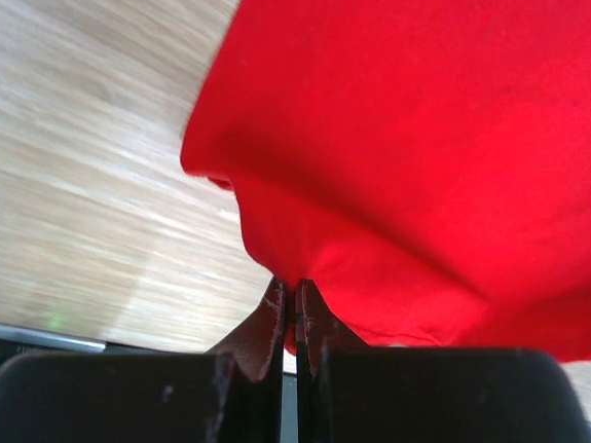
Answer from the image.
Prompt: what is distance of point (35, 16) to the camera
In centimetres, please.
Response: 15.4 centimetres

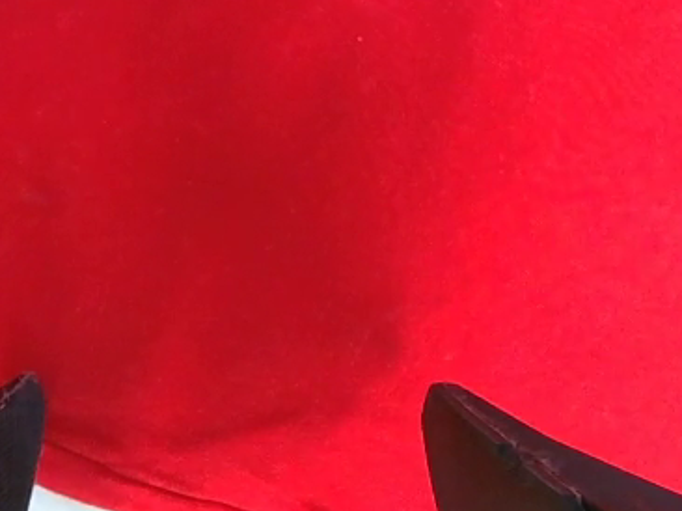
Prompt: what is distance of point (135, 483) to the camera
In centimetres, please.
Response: 15.6 centimetres

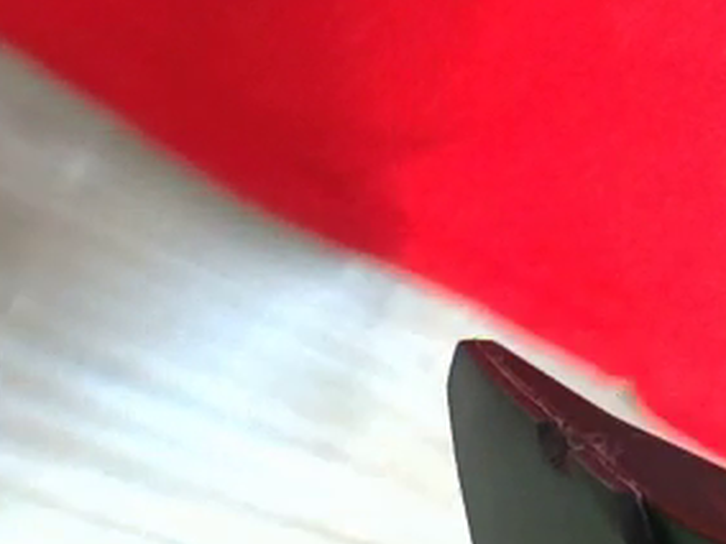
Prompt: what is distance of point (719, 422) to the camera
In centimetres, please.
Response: 22.2 centimetres

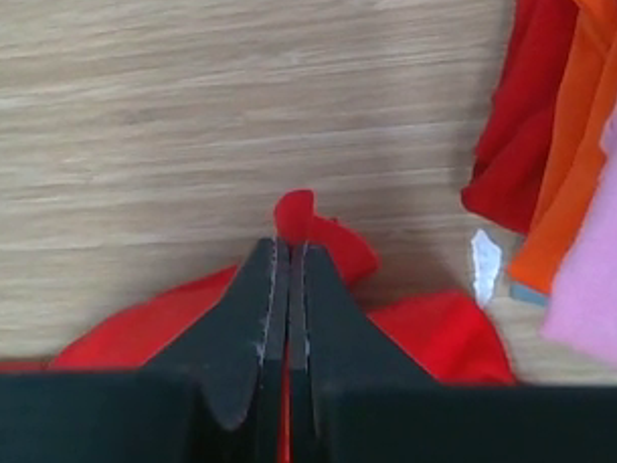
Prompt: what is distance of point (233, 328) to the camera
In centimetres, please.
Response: 9.9 centimetres

